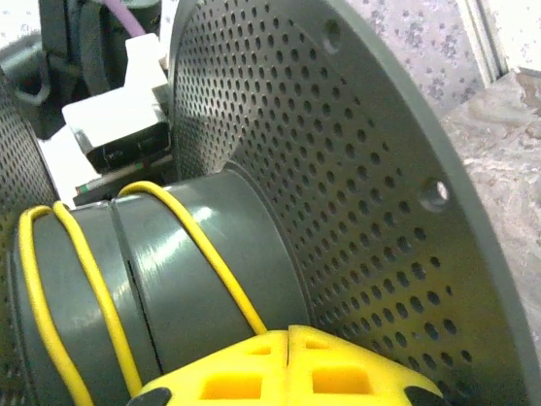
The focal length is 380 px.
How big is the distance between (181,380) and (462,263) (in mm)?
51

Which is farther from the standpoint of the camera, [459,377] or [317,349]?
[317,349]

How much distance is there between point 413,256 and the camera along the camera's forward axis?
0.061 metres

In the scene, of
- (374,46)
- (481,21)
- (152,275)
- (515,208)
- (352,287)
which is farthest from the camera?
(481,21)

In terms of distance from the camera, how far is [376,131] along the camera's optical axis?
0.201 ft

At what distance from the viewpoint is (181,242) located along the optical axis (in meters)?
0.105

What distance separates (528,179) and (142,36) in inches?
22.09

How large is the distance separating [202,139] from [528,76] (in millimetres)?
793

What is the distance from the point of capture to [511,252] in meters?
0.475

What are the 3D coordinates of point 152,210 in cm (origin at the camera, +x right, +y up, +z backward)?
(-3.5, -0.2, -11.2)

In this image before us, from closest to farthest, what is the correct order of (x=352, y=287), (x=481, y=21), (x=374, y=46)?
(x=374, y=46) → (x=352, y=287) → (x=481, y=21)

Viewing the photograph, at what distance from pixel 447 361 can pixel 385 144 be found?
3.7 centimetres

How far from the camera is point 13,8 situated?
62.0cm

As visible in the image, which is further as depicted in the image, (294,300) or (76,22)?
(76,22)

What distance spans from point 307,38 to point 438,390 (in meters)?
0.066

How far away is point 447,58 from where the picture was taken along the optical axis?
30.71 inches

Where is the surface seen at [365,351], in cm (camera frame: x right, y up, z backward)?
(1.9, -3.0, -7.6)

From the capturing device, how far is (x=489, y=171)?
0.592m

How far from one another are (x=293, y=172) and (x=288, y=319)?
0.040m

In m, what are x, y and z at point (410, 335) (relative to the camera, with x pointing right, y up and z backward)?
(0.025, -0.024, -0.066)

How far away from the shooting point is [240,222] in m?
0.108

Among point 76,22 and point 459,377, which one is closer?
point 459,377

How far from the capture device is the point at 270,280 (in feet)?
0.333
